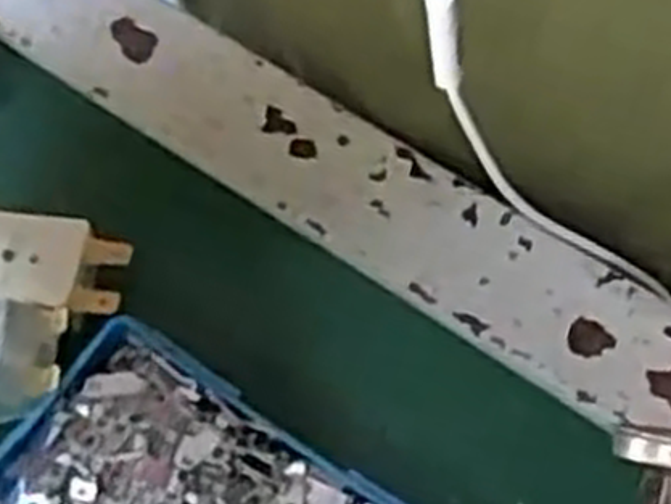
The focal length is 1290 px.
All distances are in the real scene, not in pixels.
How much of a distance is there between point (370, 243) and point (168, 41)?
0.09m

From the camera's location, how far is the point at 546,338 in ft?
1.14

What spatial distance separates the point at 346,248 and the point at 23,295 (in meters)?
0.09

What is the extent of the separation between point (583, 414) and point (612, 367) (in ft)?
0.05

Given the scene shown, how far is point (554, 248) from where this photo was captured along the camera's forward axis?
0.36 meters

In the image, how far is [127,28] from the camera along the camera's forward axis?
1.318 feet

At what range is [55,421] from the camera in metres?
0.33

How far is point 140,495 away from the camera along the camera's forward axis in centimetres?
32.1

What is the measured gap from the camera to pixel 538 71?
35.5 cm

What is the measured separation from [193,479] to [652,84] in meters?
0.16

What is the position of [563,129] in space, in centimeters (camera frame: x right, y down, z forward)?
(6.5, -3.5, 36.3)

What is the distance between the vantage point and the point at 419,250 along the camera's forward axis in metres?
0.36

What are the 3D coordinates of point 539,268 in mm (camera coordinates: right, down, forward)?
(57, 5, 356)

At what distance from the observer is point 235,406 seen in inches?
12.84

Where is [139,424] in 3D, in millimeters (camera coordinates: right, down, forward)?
(-48, 43, 327)

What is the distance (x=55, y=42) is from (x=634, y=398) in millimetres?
203

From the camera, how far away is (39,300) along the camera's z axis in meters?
0.34
